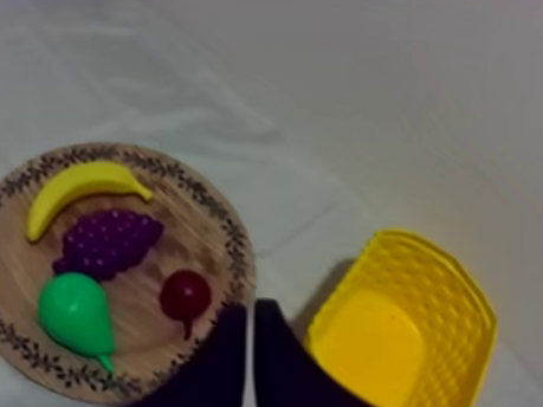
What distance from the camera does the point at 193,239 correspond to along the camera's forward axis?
50.1cm

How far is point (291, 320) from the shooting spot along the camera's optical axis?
0.48 m

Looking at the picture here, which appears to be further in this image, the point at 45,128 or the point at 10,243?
the point at 45,128

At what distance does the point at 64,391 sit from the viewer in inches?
13.61

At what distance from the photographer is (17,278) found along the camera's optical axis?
1.305ft

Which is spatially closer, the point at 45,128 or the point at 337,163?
the point at 45,128

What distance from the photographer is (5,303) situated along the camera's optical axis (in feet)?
1.23

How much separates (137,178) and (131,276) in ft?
0.41

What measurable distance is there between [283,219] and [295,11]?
283mm

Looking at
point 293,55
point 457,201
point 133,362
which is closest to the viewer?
point 133,362

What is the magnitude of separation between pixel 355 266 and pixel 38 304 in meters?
0.29

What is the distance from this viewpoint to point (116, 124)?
0.56 meters

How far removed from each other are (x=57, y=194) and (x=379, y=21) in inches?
16.65

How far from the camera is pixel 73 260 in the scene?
396 mm

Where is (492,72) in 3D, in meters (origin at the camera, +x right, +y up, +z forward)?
(0.253, 0.150, 0.468)

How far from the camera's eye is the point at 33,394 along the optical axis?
1.123 feet

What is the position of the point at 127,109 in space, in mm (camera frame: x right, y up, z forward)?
(-193, 126, 586)

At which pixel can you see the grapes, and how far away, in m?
(107, 243), 0.409 m
